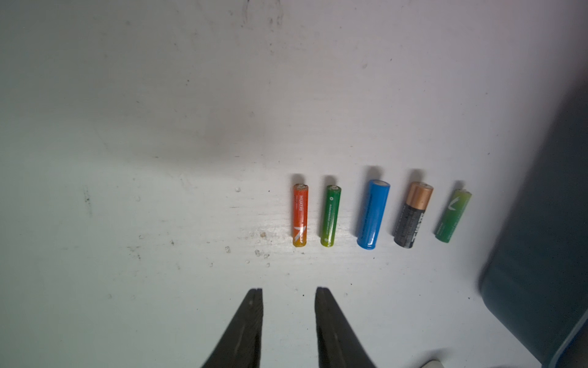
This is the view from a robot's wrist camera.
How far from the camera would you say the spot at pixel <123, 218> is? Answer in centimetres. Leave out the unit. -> 13.0
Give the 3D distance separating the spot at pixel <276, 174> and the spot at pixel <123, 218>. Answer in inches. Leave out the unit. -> 3.9
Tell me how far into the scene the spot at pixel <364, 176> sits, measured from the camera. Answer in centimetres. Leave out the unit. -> 14.8
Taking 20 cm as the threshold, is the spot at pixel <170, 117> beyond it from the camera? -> no
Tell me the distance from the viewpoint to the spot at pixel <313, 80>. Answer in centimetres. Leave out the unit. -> 12.2
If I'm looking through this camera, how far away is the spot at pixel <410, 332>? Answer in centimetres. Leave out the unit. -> 22.1
